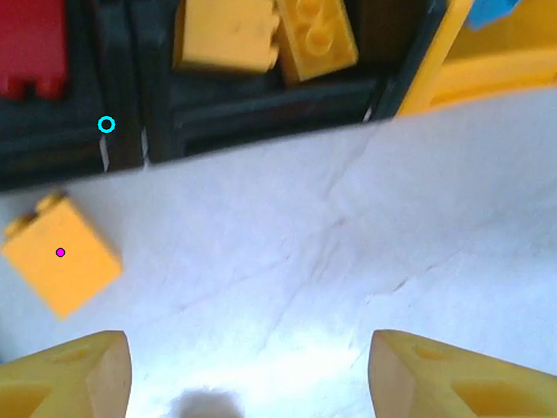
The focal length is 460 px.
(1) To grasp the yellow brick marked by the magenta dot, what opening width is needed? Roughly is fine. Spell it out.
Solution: Three centimetres
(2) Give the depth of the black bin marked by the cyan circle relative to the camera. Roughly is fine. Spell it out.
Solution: Seventeen centimetres
